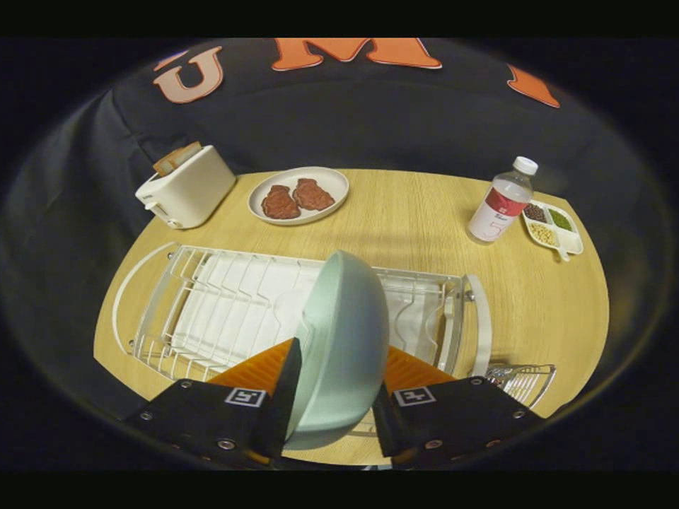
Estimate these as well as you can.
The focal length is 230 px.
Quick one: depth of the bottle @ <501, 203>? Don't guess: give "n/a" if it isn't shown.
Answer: 243 mm
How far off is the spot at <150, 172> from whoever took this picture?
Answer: 581 mm
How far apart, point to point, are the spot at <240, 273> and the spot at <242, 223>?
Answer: 131 mm
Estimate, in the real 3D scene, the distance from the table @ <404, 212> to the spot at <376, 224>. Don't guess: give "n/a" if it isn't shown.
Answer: 58 mm
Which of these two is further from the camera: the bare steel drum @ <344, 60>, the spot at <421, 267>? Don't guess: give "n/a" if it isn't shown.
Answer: n/a
